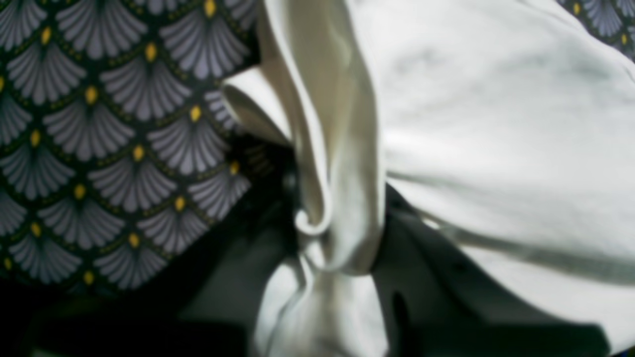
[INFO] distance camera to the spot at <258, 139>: 11 cm
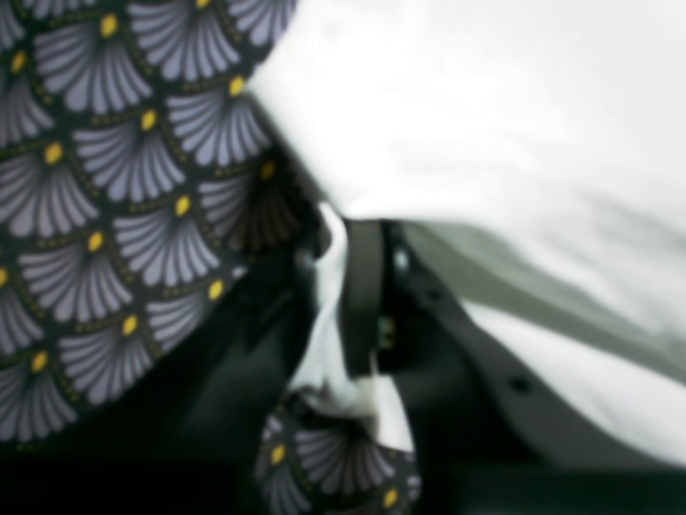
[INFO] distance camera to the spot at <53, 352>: 11 cm
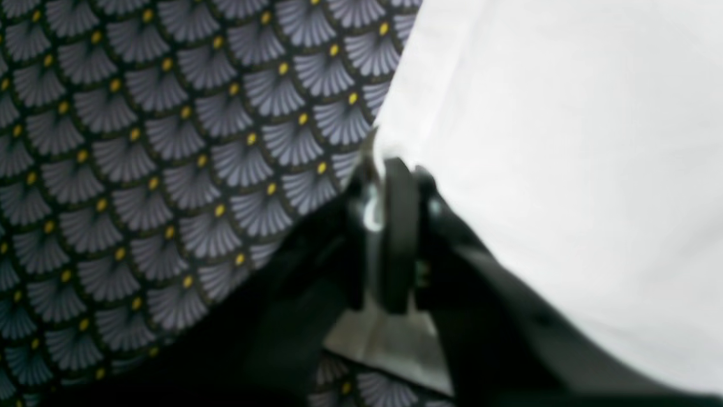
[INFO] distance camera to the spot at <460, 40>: 18 cm
